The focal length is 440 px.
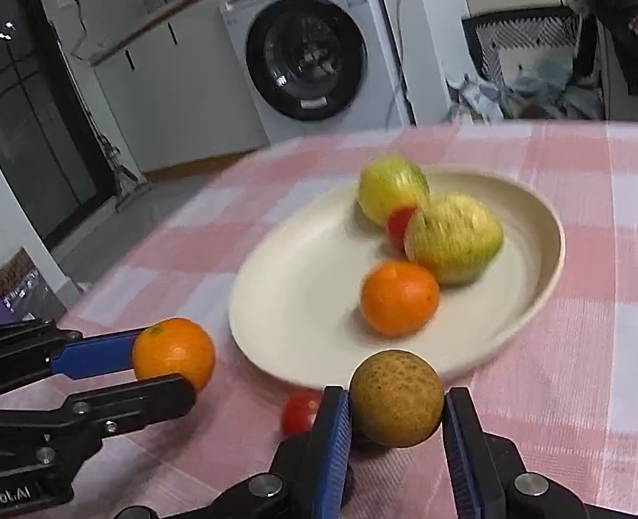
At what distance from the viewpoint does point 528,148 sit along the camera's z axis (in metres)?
0.32

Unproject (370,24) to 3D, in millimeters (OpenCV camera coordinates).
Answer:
(126, -710, 1185)

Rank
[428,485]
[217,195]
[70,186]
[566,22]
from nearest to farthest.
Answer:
[428,485] < [217,195] < [566,22] < [70,186]

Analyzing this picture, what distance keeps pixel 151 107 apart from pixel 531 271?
6.722 ft

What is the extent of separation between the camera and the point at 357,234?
0.927 feet

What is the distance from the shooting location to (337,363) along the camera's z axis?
20.2 cm

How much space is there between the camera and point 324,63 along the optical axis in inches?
55.57

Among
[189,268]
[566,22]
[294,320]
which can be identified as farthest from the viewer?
[566,22]

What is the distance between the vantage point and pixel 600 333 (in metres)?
0.16

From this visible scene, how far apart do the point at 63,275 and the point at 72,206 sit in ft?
2.39

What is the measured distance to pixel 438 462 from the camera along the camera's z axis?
5.75 inches

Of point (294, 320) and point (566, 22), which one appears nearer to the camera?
point (294, 320)

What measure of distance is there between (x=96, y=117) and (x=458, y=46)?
170.6cm

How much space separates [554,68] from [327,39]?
0.81 metres

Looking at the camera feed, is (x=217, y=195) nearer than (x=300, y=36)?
Yes

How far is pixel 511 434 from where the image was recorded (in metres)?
0.14

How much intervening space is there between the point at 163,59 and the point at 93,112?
0.53 meters

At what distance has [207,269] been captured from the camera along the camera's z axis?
0.33 metres

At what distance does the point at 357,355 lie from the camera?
0.20 meters

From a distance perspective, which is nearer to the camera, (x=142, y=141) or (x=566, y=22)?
(x=566, y=22)

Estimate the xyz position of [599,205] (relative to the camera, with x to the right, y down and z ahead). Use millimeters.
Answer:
(173, -37, 233)

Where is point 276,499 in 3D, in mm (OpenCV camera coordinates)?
(-9, 44, 72)

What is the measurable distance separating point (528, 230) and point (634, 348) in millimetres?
91
